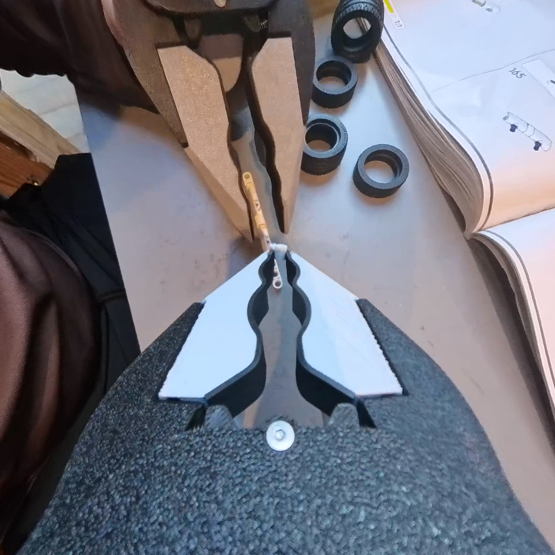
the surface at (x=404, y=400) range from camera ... 6.2 centimetres
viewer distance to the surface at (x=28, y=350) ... 21.2 centimetres
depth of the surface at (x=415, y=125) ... 21.2 centimetres
